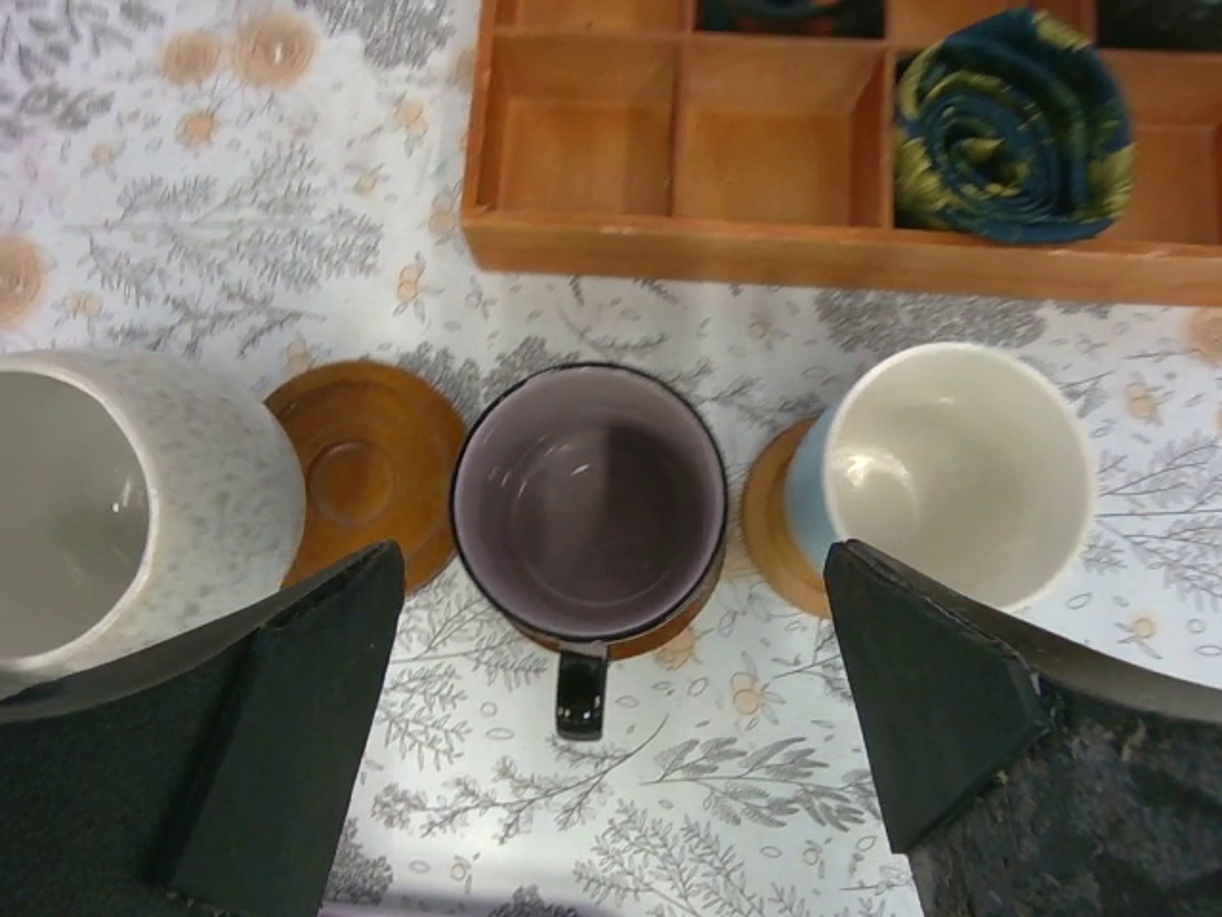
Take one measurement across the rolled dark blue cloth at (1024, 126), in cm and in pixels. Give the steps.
True size ≈ 8.5 cm
Opposite edges: (896, 126), (1131, 126)
Size in the image = 1131 - 896 = 235 px
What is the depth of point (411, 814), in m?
0.312
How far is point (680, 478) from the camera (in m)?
0.302
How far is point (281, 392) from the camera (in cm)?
32.8
